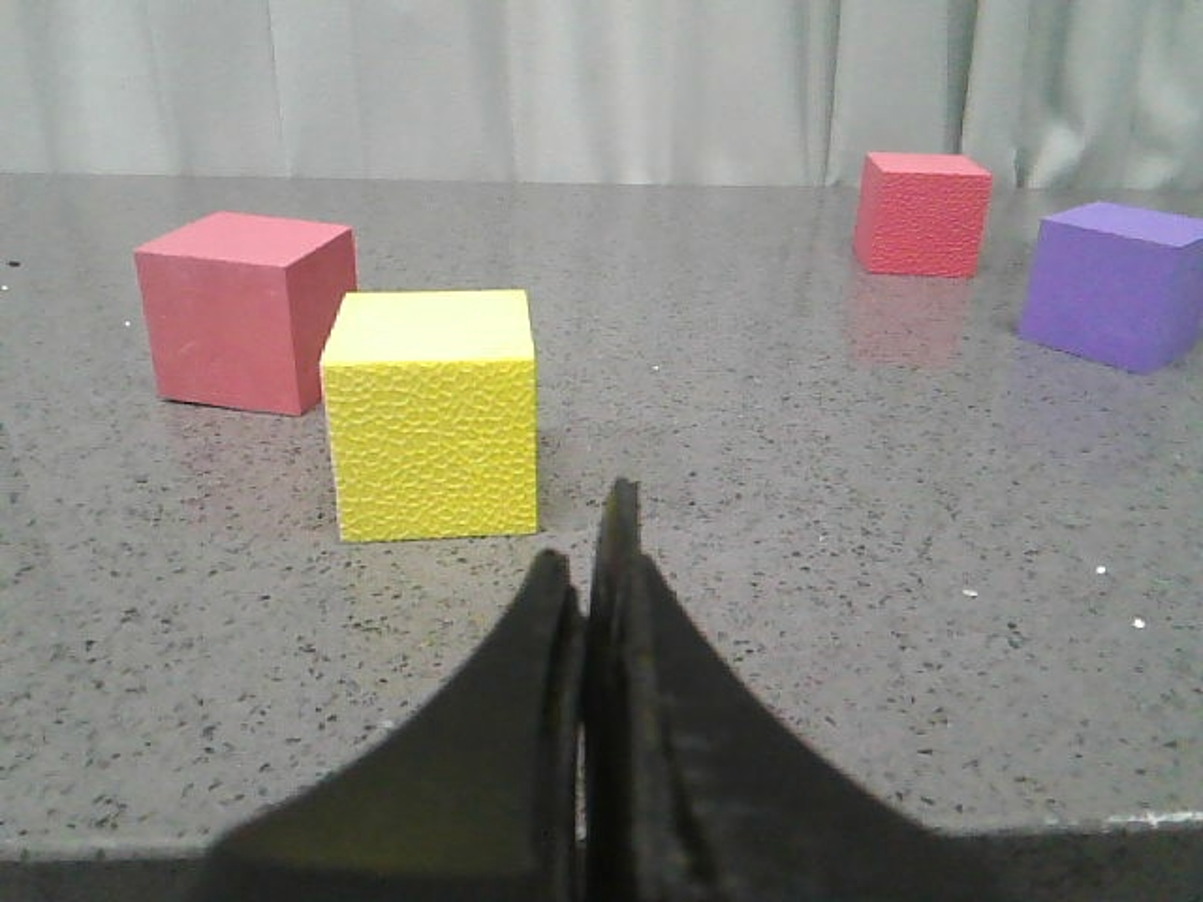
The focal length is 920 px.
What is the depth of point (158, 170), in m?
0.757
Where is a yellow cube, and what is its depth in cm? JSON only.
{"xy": [429, 416], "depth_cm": 26.6}
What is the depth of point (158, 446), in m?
0.335
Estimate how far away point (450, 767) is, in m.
0.066
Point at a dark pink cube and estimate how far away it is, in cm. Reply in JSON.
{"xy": [241, 311], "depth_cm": 34.3}
